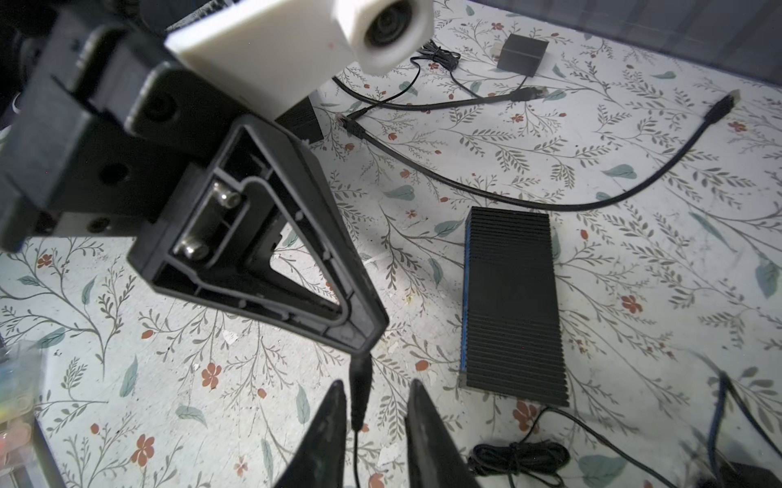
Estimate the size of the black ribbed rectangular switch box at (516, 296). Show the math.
Actual size ≈ 13.8 cm
Edges: (513, 396), (520, 211)
Apparent size = √((520 - 513)² + (396 - 211)²) = 185 px
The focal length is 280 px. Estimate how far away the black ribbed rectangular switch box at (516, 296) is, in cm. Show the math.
Depth = focal length · actual size / apparent size = 280 · 13.8 / 185 = 20.9 cm
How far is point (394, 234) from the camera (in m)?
0.275
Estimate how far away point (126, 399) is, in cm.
23.0
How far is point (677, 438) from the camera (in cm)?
18.6
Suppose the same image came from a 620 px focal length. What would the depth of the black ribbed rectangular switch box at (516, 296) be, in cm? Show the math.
Depth = focal length · actual size / apparent size = 620 · 13.8 / 185 = 46.2 cm
